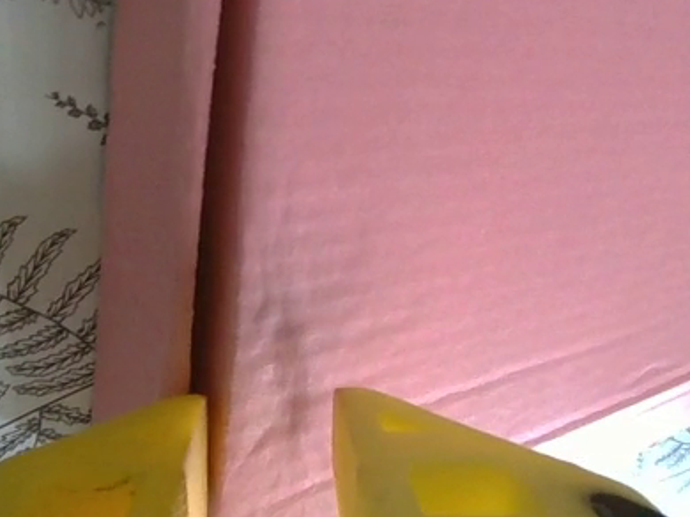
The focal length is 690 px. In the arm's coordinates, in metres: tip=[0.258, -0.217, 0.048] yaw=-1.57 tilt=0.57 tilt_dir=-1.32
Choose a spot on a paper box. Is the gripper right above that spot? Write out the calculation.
Paper box: at (485, 101)
Spot straight below the gripper: (248, 399)
Offset right in the picture ≈ 0.052 m
Offset up in the picture ≈ 0.036 m
Picture right, in the arm's axes = (cos(yaw), sin(yaw)) = (cos(-1.57), sin(-1.57)) = (0.001, -1.000)
Picture up, in the arm's axes = (-sin(yaw), cos(yaw)) = (1.000, 0.001)
Move = offset right * picture right + offset up * picture up = 0.052 * (0.001, -1.000) + 0.036 * (1.000, 0.001) = (0.036, -0.052) m
Goal = tip + move = (0.258, -0.217) + (0.036, -0.052) = (0.294, -0.269) m
Distance to move = sqrt(0.036^2 + (-0.052)^2) = 0.063 m
Lined up (within 0.02 m)? 0.063 >= 0.02, so no
